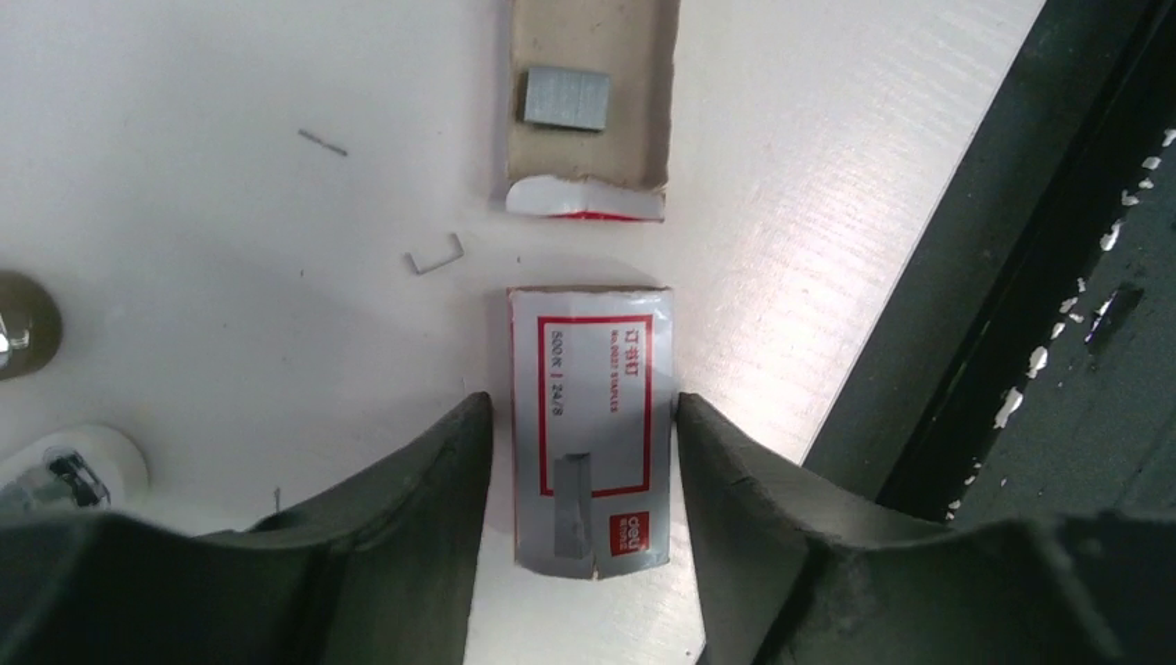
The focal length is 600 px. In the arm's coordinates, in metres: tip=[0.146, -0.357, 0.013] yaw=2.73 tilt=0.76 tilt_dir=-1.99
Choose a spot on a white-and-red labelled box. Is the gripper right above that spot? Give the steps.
White-and-red labelled box: at (590, 333)
Spot straight below the gripper: (584, 406)
Offset right in the picture ≈ 0.001 m
Offset up in the picture ≈ 0.020 m
Picture right, in the arm's axes = (cos(yaw), sin(yaw)) = (cos(2.73), sin(2.73)) = (-0.916, 0.400)
Picture up, in the arm's axes = (-sin(yaw), cos(yaw)) = (-0.400, -0.916)
Move = offset right * picture right + offset up * picture up = 0.001 * (-0.916, 0.400) + 0.020 * (-0.400, -0.916) = (-0.009, -0.018) m
New position = tip + move = (0.146, -0.357) + (-0.009, -0.018) = (0.137, -0.375) m
Distance to move = sqrt((-0.009)^2 + (-0.018)^2) = 0.02012 m
Lined up (within 0.02 m)? 0.02012 >= 0.02, so no
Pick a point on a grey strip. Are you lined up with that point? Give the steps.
Grey strip: at (573, 470)
Spot straight below the gripper: (584, 406)
Offset right in the picture ≈ -0.002 m
Offset up in the picture ≈ -0.012 m
Picture right, in the arm's axes = (cos(yaw), sin(yaw)) = (cos(2.73), sin(2.73)) = (-0.916, 0.400)
Picture up, in the arm's axes = (-sin(yaw), cos(yaw)) = (-0.400, -0.916)
Move = offset right * picture right + offset up * picture up = -0.002 * (-0.916, 0.400) + (-0.012) * (-0.400, -0.916) = (0.007, 0.010) m
New position = tip + move = (0.146, -0.357) + (0.007, 0.010) = (0.153, -0.347) m
Distance to move = sqrt(0.007^2 + 0.010^2) = 0.012 m
Lined up (within 0.02 m)? 0.012 < 0.02, so yes
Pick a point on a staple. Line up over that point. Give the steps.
Staple: at (459, 250)
Spot straight below the gripper: (584, 406)
Offset right in the picture ≈ -0.030 m
Offset up in the picture ≈ 0.039 m
Picture right, in the arm's axes = (cos(yaw), sin(yaw)) = (cos(2.73), sin(2.73)) = (-0.916, 0.400)
Picture up, in the arm's axes = (-sin(yaw), cos(yaw)) = (-0.400, -0.916)
Move = offset right * picture right + offset up * picture up = -0.030 * (-0.916, 0.400) + 0.039 * (-0.400, -0.916) = (0.012, -0.048) m
New position = tip + move = (0.146, -0.357) + (0.012, -0.048) = (0.158, -0.405) m
Distance to move = sqrt(0.012^2 + (-0.048)^2) = 0.049 m
Lined up already (within 0.02 m)? 0.049 >= 0.02, so no
